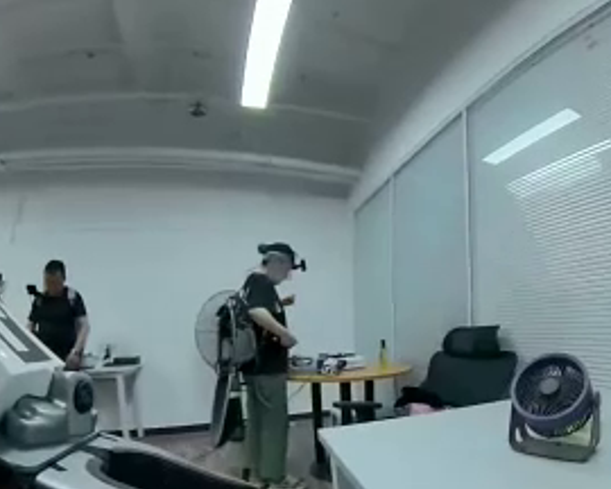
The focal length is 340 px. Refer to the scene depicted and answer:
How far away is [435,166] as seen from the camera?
230.4cm

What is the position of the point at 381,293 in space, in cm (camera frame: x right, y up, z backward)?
(64.8, -41.6, -300.0)

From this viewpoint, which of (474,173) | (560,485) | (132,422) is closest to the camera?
(560,485)

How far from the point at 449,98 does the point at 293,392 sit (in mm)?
3058

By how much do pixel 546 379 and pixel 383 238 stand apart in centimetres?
261.8

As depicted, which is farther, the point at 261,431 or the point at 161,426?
the point at 161,426

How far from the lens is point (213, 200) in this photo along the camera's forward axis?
4088mm

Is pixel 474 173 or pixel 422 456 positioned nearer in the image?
pixel 422 456

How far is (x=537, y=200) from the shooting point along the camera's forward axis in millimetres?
1330

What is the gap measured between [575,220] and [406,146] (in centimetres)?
184.3

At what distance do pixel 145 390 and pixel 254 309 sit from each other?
226.0 cm

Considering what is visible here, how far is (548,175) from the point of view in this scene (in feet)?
4.22

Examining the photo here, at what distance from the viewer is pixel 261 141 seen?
408.7 centimetres

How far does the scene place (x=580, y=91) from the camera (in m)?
1.16

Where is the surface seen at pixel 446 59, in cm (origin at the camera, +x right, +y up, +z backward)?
(89.5, 138.4, -233.6)

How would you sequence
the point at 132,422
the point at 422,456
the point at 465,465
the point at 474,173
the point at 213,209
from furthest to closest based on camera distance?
the point at 213,209, the point at 132,422, the point at 474,173, the point at 422,456, the point at 465,465

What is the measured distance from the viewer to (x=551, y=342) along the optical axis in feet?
3.65

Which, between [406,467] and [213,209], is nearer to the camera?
[406,467]

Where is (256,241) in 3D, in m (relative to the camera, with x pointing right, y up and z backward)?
(-0.528, 0.042, -4.005)

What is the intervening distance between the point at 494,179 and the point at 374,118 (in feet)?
7.40

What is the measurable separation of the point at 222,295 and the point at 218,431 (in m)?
2.18

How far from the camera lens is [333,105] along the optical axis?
3.95 m

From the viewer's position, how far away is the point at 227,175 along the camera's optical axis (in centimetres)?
418.0
